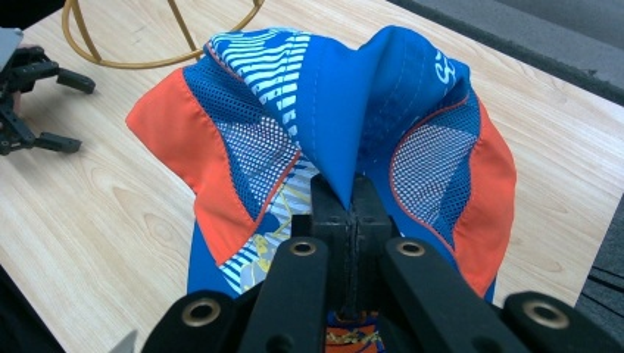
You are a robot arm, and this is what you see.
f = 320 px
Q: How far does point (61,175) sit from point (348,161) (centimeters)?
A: About 41.9 cm.
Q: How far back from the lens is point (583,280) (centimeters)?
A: About 30.6 cm.
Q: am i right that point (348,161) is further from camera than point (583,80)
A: No.
